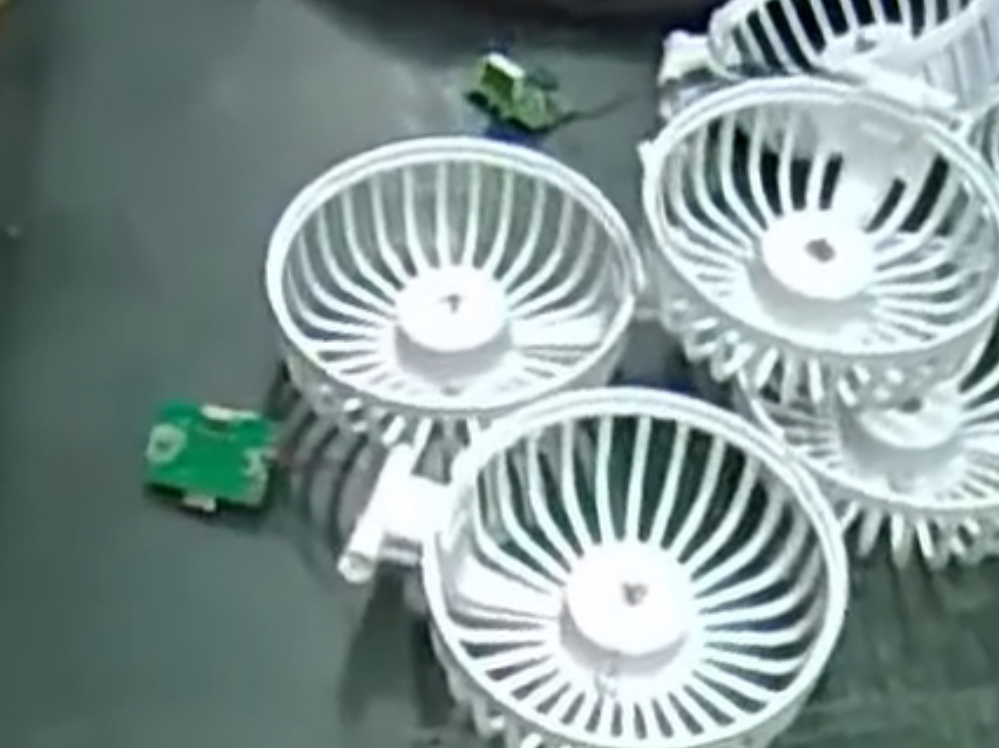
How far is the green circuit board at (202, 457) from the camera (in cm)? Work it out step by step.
Opposite edges: (143, 454), (275, 454)
Real size ≈ 3.1 cm
Apparent size = 275 − 143 = 132 px
Focal length ≈ 1720 px
Distance from the camera = focal length × real size ÷ apparent size = 1720 × 3.1 ÷ 132 = 40.4 cm
